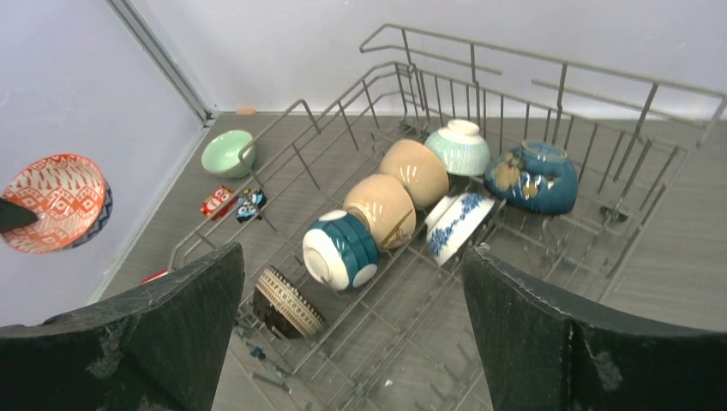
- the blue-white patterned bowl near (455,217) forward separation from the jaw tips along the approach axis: 21.3 centimeters
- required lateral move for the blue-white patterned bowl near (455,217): Right
